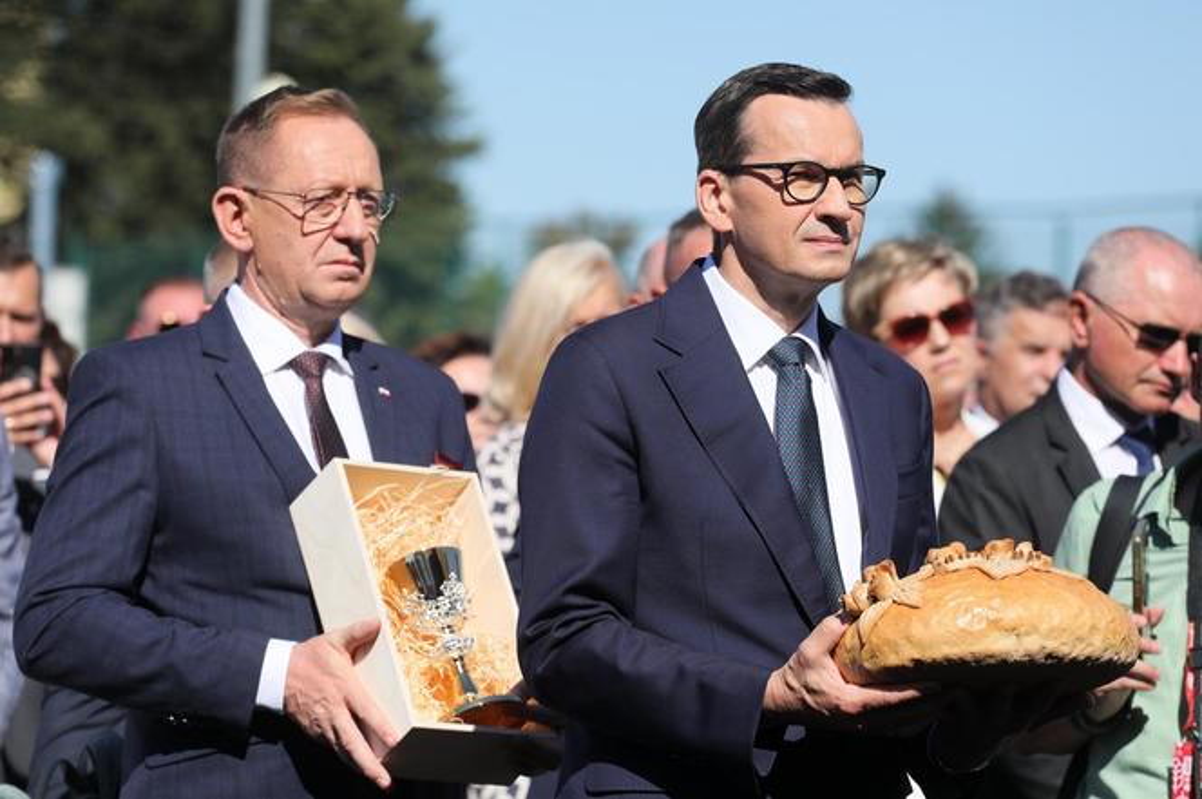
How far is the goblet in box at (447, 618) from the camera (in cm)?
452.3
